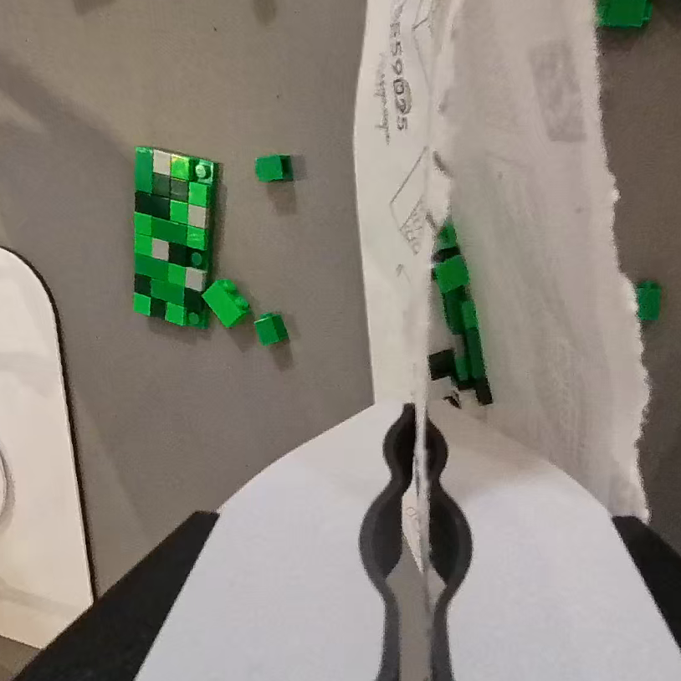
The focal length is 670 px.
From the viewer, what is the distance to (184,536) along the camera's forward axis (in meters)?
0.09

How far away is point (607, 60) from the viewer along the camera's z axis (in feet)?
0.70

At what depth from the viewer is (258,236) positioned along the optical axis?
0.28m

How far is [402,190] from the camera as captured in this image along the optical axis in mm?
161

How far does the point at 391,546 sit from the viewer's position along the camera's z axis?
0.326 feet
